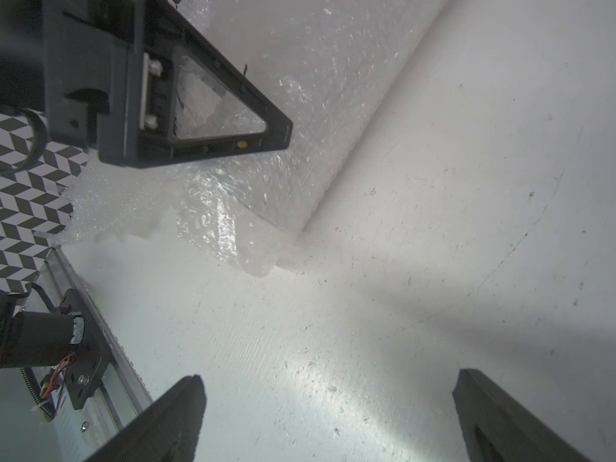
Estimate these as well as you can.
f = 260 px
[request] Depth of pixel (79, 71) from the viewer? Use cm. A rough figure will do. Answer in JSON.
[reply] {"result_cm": 11}
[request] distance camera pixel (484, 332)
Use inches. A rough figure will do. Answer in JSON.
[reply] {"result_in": 5}
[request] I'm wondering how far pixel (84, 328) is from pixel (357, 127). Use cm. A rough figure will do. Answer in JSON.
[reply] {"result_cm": 39}
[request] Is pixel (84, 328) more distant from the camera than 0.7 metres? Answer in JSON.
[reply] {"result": false}
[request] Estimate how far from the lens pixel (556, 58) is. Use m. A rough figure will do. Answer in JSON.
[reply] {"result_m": 0.16}
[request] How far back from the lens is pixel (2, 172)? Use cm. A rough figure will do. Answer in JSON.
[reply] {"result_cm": 43}
